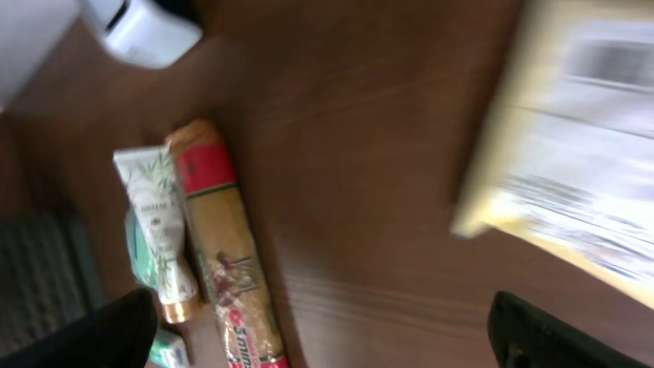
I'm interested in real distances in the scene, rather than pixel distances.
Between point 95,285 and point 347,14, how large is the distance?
28.02 inches

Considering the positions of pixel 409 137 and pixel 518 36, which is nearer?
pixel 518 36

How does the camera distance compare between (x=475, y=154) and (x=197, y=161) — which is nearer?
(x=475, y=154)

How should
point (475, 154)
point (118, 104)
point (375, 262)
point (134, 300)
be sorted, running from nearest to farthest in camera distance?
point (134, 300), point (475, 154), point (375, 262), point (118, 104)

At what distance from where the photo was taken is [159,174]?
1.301 feet

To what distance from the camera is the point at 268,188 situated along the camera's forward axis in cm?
33.0

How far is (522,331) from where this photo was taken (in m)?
0.081

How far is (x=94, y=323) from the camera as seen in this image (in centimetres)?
7.1

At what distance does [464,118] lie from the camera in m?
0.213

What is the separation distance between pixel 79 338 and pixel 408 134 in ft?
0.691

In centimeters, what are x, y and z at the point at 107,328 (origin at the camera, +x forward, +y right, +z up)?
(7.4, -4.8, -3.2)

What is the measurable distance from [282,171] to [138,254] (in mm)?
276

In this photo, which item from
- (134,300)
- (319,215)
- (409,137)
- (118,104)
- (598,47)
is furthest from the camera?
(118,104)

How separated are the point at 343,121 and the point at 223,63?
0.152 meters

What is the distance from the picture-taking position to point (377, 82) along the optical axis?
24.2 cm

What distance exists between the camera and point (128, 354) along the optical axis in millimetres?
83

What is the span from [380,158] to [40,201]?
3.109 feet

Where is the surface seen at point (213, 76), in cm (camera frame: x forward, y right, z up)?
(34.6, -11.6, 11.0)

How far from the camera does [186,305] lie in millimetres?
412

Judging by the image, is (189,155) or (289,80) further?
(189,155)

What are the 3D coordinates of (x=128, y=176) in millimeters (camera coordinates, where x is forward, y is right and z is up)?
(397, -235, 9)

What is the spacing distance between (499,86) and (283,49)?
17.2 centimetres

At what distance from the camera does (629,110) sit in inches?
5.38
